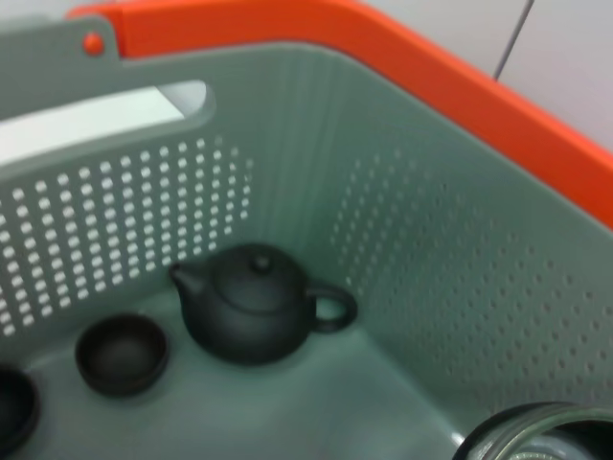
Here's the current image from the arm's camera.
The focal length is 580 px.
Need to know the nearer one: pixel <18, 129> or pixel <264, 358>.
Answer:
pixel <264, 358>
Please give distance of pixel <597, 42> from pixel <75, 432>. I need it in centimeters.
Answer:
32.5
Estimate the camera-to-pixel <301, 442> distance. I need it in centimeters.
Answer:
31.9
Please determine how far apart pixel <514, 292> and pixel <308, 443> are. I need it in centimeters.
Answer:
13.7
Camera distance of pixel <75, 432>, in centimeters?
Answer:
30.1
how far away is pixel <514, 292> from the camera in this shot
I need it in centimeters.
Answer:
28.2
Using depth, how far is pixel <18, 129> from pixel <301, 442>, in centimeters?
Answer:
32.9
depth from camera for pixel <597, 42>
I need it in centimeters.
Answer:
28.4
